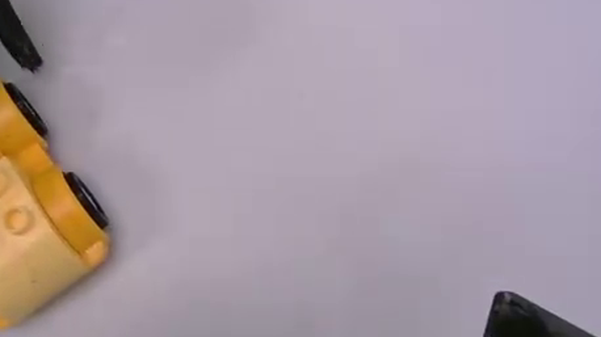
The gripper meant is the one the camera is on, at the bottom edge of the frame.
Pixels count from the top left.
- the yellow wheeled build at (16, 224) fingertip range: 10.9 cm.
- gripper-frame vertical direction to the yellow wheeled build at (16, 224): Down.
